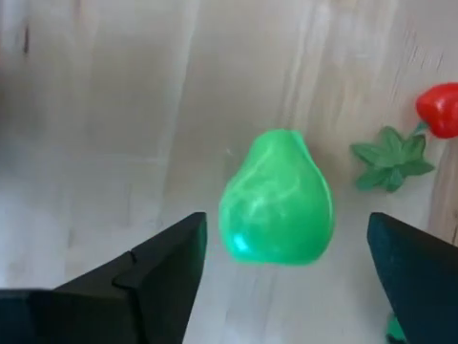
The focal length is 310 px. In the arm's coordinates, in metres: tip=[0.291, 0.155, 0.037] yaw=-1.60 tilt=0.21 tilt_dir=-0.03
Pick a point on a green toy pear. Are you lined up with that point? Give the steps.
Green toy pear: at (278, 200)
Where the gripper would land: (294, 224)
Offset right in the picture ≈ -0.005 m
Offset up in the picture ≈ 0.008 m
Picture right, in the arm's axes = (cos(yaw), sin(yaw)) = (cos(-1.60), sin(-1.60)) = (-0.029, -1.000)
Picture up, in the arm's axes = (-sin(yaw), cos(yaw)) = (1.000, -0.029)
Move = offset right · picture right + offset up · picture up = -0.005 · (-0.029, -1.000) + 0.008 · (1.000, -0.029) = (0.008, 0.005) m
Target = tip + move = (0.291, 0.155) + (0.008, 0.005) = (0.299, 0.160) m
Distance to move = √(0.008² + 0.005²) = 0.009 m
Lined up (within 0.02 m)? 0.009 < 0.02, so yes
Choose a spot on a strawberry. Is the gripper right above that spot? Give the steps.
Strawberry: at (447, 108)
Where the gripper would land: (294, 224)
Offset right in the picture ≈ 0.071 m
Offset up in the picture ≈ 0.043 m
Picture right, in the arm's axes = (cos(yaw), sin(yaw)) = (cos(-1.60), sin(-1.60)) = (-0.029, -1.000)
Picture up, in the arm's axes = (-sin(yaw), cos(yaw)) = (1.000, -0.029)
Move = offset right · picture right + offset up · picture up = 0.071 · (-0.029, -1.000) + 0.043 · (1.000, -0.029) = (0.041, -0.072) m
Target = tip + move = (0.291, 0.155) + (0.041, -0.072) = (0.332, 0.083) m
Distance to move = √(0.041² + (-0.072)²) = 0.083 m
Lined up (within 0.02 m)? 0.083 ≥ 0.02, so no
